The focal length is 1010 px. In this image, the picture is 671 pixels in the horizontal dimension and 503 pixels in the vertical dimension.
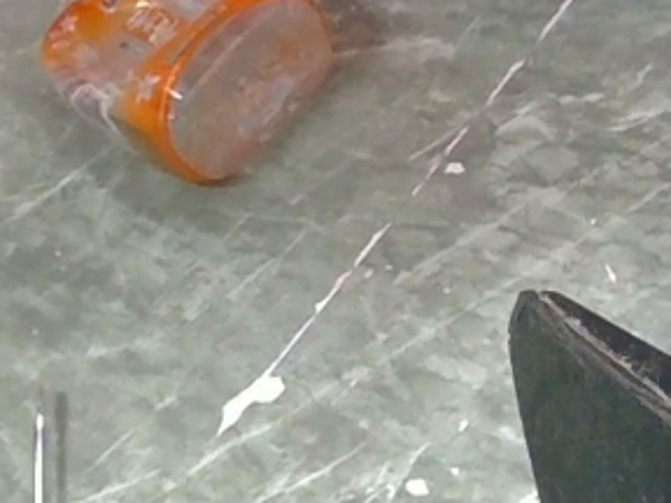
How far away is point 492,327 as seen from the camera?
1.319ft

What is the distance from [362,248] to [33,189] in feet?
0.681

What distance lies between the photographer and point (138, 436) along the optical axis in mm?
437

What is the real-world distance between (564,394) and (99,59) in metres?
0.430

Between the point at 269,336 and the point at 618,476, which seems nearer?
the point at 618,476

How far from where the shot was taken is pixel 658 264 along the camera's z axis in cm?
39.0

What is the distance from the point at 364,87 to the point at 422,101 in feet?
0.112

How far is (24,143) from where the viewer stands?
0.572 meters

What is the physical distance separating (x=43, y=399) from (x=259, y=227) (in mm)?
129

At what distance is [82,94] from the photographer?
1.604ft

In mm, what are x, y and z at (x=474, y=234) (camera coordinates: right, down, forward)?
(57, -8, 427)

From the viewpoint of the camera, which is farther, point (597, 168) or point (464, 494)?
point (597, 168)

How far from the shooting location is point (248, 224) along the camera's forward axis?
47.5 cm

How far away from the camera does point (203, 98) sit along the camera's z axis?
45.1 cm

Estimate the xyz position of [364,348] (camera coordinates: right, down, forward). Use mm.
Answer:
(11, 39, 418)

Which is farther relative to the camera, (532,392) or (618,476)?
(532,392)

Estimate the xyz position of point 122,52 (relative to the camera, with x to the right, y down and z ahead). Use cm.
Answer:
(-10.9, -10.2, 50.4)

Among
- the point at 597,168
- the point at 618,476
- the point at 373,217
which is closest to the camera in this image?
the point at 618,476

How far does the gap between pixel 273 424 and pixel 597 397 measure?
31.0 cm

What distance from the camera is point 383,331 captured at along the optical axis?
419mm

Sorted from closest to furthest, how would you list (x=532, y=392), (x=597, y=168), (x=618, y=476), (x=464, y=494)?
(x=618, y=476)
(x=532, y=392)
(x=464, y=494)
(x=597, y=168)

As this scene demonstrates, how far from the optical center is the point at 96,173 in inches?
21.00

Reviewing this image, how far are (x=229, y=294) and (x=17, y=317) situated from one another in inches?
4.76
